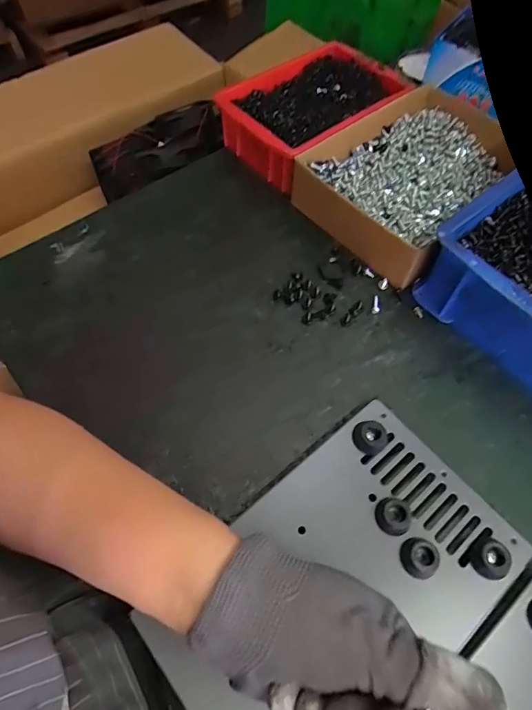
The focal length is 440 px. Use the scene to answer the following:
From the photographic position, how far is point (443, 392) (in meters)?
0.374

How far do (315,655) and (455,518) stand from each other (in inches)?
6.77

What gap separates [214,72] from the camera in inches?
32.33

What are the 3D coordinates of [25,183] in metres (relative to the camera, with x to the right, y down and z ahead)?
(-0.391, -0.278, 0.714)

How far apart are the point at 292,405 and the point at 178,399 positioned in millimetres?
94

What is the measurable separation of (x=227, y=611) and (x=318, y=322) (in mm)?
263

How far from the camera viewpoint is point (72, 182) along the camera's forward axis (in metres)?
0.762

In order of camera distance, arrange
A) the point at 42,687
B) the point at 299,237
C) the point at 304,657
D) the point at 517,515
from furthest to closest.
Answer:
the point at 299,237, the point at 517,515, the point at 42,687, the point at 304,657

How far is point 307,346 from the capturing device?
39.3 cm

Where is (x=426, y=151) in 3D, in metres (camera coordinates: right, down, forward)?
(0.181, -0.229, 0.495)

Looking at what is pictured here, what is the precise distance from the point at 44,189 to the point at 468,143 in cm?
65.6

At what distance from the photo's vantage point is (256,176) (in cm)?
49.6

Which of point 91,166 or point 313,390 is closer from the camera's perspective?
point 313,390

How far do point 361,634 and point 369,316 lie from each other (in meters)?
0.278

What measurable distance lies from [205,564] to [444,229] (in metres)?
0.301

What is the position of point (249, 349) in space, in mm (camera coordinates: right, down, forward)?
(-15, -5, 387)

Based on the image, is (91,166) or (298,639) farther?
(91,166)

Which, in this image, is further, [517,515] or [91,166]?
[91,166]

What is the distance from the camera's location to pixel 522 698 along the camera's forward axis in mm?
259

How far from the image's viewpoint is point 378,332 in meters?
0.400

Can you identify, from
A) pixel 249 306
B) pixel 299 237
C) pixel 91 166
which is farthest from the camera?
pixel 91 166

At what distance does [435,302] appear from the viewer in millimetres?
398

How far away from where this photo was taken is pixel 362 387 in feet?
1.227
